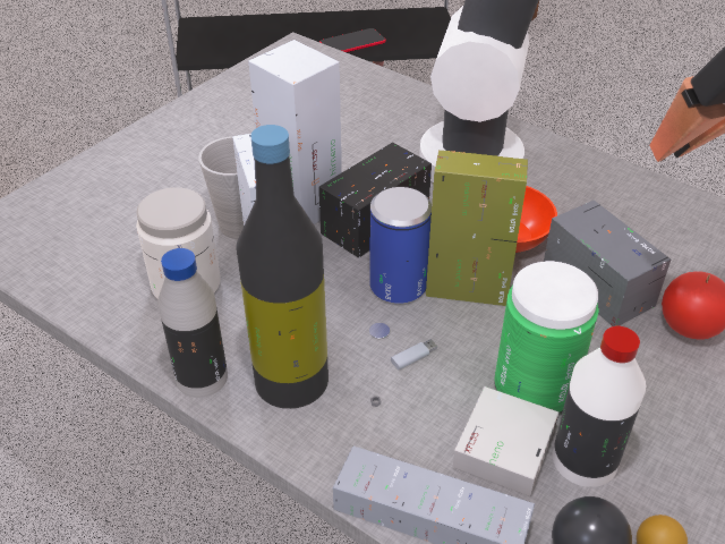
How distant is the surface at <560, 374> from the box at <475, 226>? A rough figure will do. Answer in a sentence.
It's about 186 mm.
I want to know how far the bottle at <599, 410> is from the surface at <515, 28>. A rough figure will do. Tell me briefly.
Just about 482 mm.
What's the z-distance of the box at <475, 226> from the camera? A rough figure will do. Tell me briefly.
887 mm, roughly.
What is the direct line distance between the surface at <218, 224> and the surface at <410, 292>? A rough figure will do. Tell me briefly.
Roughly 274 mm in a straight line.
How far into the scene is the bottle at <599, 410>, counting from the camera? A rough figure will do. Answer in a sentence.
The depth is 710 mm.
Is the surface at <189, 289> at a shallower depth than the surface at <410, 292>?
Yes.
Find the depth of the surface at <560, 374>. A rough figure will do. Tell me briefly.
Looks like 794 mm.
If you measured from the camera, would the surface at <570, 425> or the surface at <178, 169> be closer? Answer in a sentence.
The surface at <570, 425> is in front.
